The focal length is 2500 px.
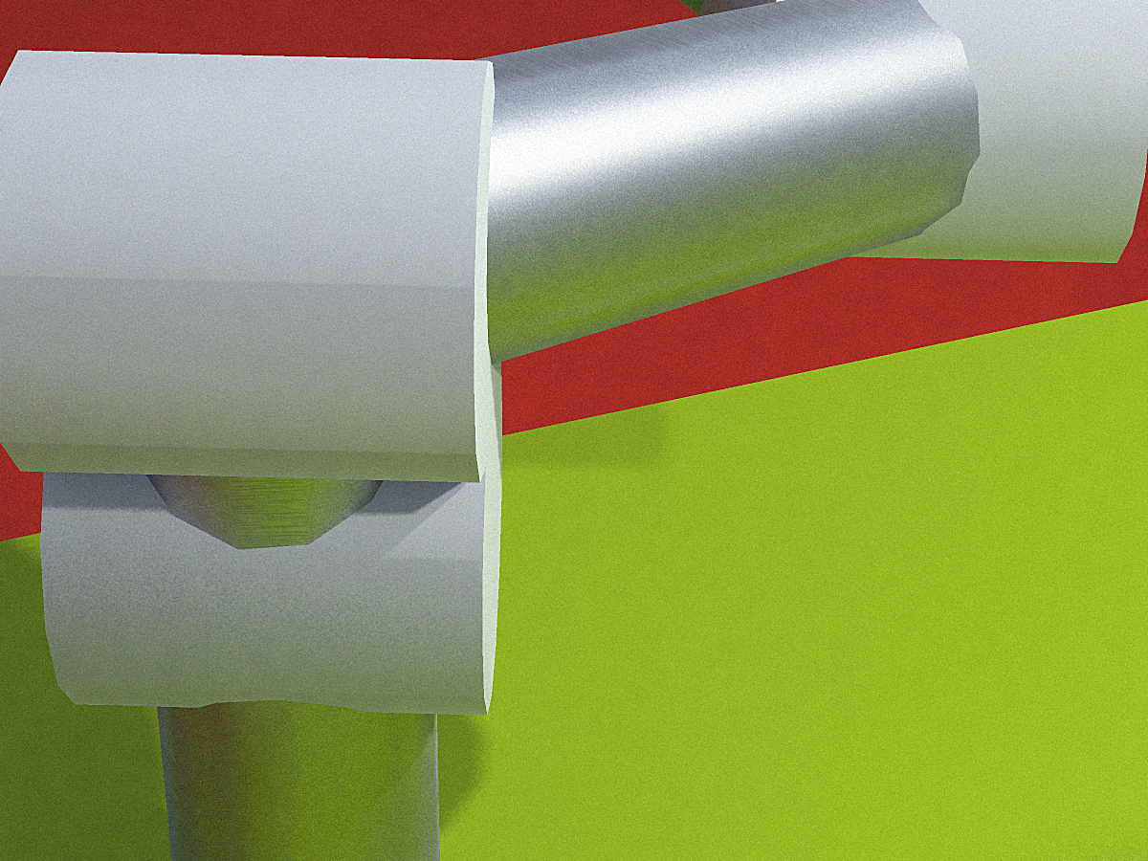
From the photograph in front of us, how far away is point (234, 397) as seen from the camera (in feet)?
1.750

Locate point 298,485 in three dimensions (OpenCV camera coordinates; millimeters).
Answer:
(-63, 13, 571)

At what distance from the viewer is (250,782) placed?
0.635 m

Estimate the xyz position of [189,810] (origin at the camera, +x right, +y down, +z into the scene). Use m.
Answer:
(-0.100, 0.099, 0.654)

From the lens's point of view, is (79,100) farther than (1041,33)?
No

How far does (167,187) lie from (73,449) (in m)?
0.065

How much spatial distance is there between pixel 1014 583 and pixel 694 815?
7.28 inches

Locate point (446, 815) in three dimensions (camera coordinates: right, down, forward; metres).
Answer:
(-0.043, 0.128, 0.832)

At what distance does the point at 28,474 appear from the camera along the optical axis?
223.1 centimetres

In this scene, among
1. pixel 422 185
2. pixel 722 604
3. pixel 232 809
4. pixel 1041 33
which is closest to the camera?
pixel 422 185

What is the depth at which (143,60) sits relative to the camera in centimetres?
55.0

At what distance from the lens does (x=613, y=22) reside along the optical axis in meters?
3.106

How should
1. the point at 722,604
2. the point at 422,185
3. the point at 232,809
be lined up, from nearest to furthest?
the point at 422,185
the point at 232,809
the point at 722,604

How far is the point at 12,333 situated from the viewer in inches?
20.74

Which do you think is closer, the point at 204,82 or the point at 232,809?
the point at 204,82

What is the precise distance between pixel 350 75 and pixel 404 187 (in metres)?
0.037

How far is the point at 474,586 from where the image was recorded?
23.17 inches

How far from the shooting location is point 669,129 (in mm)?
612

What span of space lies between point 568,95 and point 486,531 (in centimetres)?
10.6

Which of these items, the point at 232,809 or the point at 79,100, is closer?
the point at 79,100

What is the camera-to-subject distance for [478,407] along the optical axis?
550 mm

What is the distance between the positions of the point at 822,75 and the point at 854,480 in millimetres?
375

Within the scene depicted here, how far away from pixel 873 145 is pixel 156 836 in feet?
1.118
